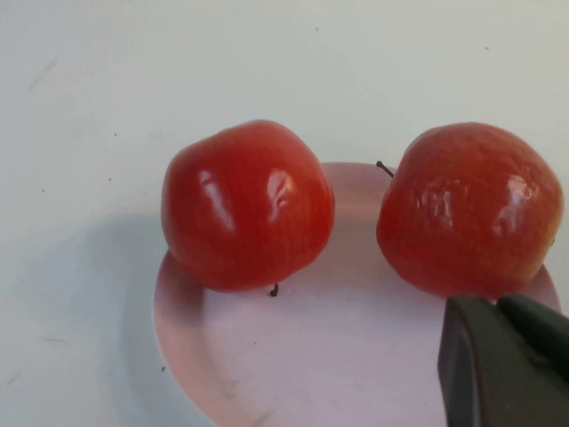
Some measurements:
(1) Jaw opening for the red apple @ column 471, row 213, in cm? Number only.
Solution: 6.3
(2) Could you figure out which of the red apple @ column 471, row 213 and the pink plate is farther away?
Solution: pink plate
